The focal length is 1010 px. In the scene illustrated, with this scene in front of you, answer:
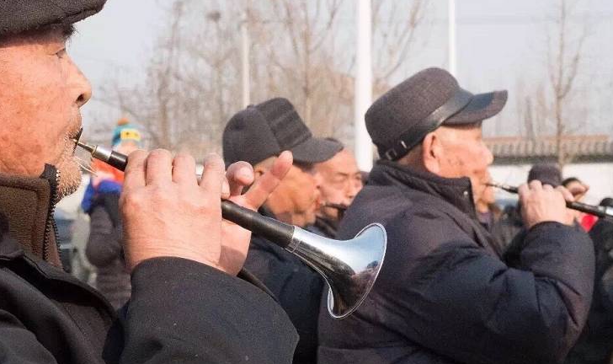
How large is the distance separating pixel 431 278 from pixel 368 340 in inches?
13.1

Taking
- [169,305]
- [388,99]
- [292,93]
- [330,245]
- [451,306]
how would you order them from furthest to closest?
1. [292,93]
2. [388,99]
3. [451,306]
4. [330,245]
5. [169,305]

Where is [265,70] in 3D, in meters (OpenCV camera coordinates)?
(-0.95, -2.58, 23.24)

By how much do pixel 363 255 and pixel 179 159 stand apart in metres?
0.60

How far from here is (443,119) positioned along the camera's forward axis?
3925 millimetres

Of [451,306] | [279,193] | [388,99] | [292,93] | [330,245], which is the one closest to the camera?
[330,245]

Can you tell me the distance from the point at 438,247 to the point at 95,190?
4.07 metres

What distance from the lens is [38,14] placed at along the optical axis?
1.69 meters

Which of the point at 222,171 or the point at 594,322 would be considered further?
the point at 594,322

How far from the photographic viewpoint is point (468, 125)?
4017 millimetres

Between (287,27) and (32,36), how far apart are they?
66.0 ft

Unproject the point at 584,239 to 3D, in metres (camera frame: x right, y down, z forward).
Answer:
(1.02, 0.21, 3.70)

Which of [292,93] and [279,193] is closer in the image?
[279,193]

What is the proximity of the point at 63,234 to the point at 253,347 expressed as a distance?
11.0m

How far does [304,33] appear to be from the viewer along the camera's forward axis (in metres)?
21.4

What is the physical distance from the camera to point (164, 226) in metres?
1.73

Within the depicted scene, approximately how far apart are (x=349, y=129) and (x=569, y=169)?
7620 millimetres

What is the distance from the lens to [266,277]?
4387 mm

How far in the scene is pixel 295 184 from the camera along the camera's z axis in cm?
541

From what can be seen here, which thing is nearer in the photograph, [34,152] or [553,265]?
[34,152]

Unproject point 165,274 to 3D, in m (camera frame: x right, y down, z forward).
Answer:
(-0.24, 0.15, 1.69)

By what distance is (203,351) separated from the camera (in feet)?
5.27

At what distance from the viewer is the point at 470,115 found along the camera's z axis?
3.99 m
